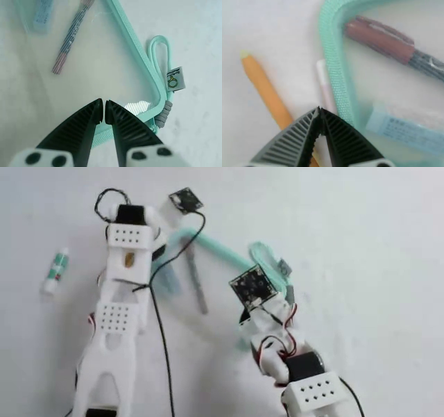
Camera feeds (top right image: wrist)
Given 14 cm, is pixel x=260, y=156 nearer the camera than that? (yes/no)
yes
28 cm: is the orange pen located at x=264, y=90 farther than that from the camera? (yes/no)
no
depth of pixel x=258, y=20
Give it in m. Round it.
around 0.12 m
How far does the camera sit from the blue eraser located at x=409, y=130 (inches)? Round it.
around 5 in
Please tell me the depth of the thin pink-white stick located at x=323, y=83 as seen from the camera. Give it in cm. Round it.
around 13 cm
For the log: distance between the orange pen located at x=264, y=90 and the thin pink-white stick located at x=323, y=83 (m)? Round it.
around 0.05 m
